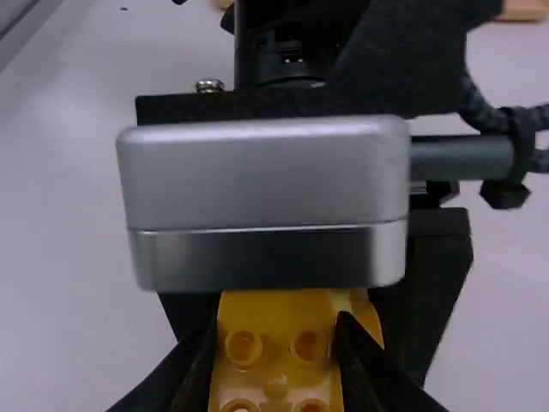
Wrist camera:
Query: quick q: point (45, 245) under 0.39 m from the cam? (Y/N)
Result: Y
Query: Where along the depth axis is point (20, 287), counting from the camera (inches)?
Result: In camera coordinates, point (20, 287) has a depth of 6.7 in.
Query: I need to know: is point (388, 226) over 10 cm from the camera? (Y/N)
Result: N
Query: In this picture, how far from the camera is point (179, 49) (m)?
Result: In camera coordinates, point (179, 49) has a depth of 0.313 m.
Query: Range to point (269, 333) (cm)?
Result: The z-distance from the camera to point (269, 333) is 8.8 cm.
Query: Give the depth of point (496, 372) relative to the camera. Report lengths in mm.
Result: Point (496, 372) appears at a camera distance of 149 mm.
